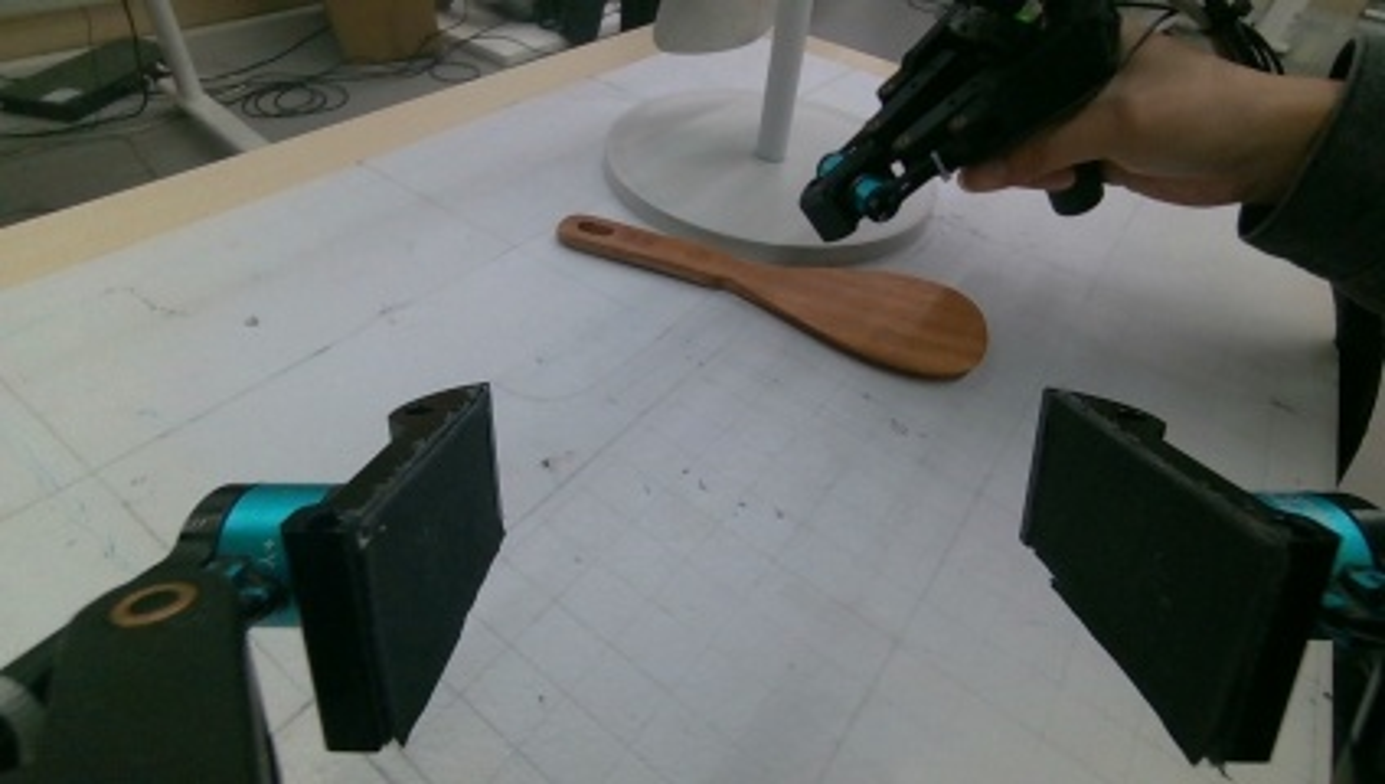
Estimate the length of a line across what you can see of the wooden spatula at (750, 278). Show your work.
True size: about 21.8 cm
Opposite edges: (563, 225), (984, 346)
Size in the image = sqrt((984 - 563)^2 + (346 - 225)^2) = 438 px
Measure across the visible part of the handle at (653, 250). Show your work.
True size: about 10.0 cm
Opposite edges: (559, 224), (742, 276)
Size in the image = sqrt((742 - 559)^2 + (276 - 224)^2) = 190 px
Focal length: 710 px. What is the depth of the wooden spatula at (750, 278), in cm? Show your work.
Distance = focal length * true size / size in the image = 710 * 21.8 / 438 = 35.3 cm
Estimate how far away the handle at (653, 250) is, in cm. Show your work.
Distance = focal length * true size / size in the image = 710 * 10.0 / 190 = 37.4 cm
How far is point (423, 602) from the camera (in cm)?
7.6
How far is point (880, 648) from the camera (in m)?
0.22
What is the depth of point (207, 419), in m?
0.27
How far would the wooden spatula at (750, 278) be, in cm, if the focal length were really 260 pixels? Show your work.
Distance = focal length * true size / size in the image = 260 * 21.8 / 438 = 12.9 cm
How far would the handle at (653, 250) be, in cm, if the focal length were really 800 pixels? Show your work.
Distance = focal length * true size / size in the image = 800 * 10.0 / 190 = 42.1 cm
